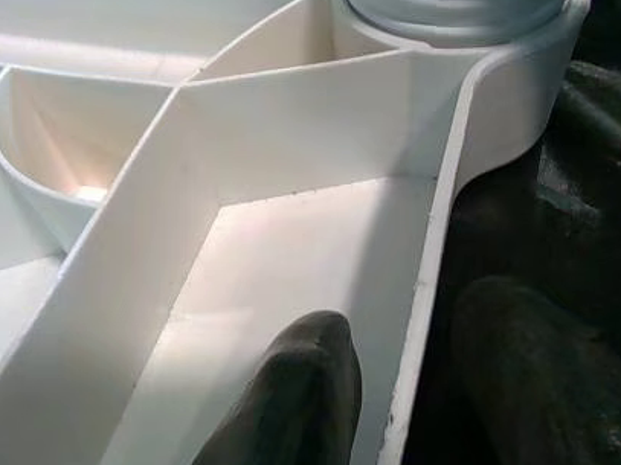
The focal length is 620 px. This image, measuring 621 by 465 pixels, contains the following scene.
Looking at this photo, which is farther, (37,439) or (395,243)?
(395,243)

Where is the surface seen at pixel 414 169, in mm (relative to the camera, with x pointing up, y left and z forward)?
(15, -26, 154)

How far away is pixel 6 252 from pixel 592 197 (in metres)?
0.15

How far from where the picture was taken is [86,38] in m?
0.23

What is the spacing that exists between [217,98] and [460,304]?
0.261 ft

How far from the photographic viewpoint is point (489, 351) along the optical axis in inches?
3.11

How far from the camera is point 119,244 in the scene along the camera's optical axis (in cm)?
13.1

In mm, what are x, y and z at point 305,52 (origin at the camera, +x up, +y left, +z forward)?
(50, 1, 176)

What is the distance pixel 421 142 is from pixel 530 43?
33mm

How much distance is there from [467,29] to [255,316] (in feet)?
0.26

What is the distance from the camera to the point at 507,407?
7.1 centimetres

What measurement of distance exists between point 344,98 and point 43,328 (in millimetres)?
80

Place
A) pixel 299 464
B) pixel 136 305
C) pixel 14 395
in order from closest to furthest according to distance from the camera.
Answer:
pixel 299 464 → pixel 14 395 → pixel 136 305

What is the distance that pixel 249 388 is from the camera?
2.99 inches

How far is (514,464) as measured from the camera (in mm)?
67

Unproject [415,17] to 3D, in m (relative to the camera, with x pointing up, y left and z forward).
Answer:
(0.048, -0.023, 0.140)

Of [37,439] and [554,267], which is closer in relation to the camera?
[37,439]

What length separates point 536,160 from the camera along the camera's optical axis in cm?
16.6

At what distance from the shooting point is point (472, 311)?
88 millimetres

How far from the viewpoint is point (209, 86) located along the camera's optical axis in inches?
5.69

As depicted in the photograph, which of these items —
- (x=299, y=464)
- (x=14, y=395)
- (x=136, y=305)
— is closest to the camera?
(x=299, y=464)

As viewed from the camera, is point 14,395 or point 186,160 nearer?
point 14,395
